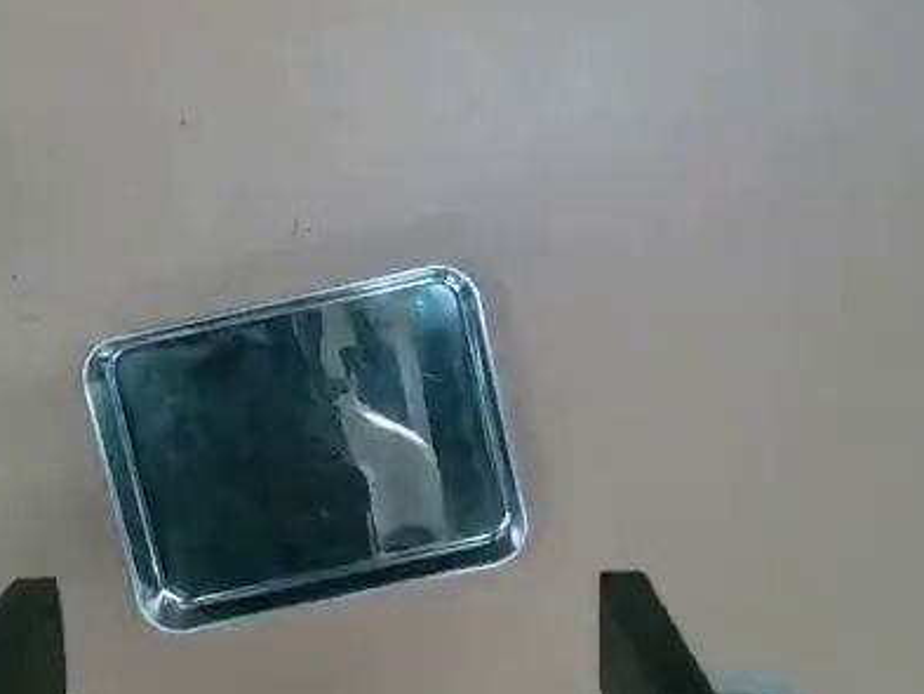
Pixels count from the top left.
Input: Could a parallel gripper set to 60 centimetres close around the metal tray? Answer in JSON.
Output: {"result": true}
